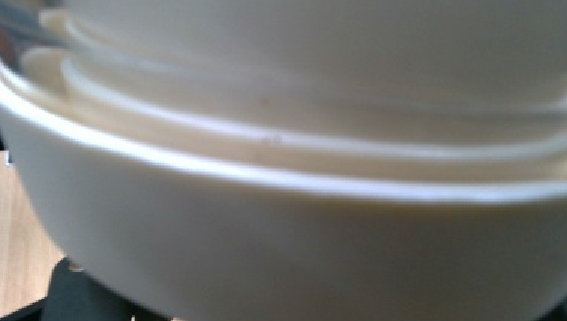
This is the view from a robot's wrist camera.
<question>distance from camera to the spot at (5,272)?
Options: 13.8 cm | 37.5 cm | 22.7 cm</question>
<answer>22.7 cm</answer>
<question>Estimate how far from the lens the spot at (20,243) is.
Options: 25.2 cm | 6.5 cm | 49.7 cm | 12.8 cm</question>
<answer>25.2 cm</answer>
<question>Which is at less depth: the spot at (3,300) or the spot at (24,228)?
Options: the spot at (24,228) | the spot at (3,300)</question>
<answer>the spot at (3,300)</answer>
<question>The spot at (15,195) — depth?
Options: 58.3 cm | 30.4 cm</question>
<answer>30.4 cm</answer>
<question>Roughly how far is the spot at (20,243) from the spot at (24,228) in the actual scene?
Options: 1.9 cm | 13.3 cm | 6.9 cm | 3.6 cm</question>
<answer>1.9 cm</answer>
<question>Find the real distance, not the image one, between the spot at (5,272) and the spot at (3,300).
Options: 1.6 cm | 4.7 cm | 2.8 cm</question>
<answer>2.8 cm</answer>
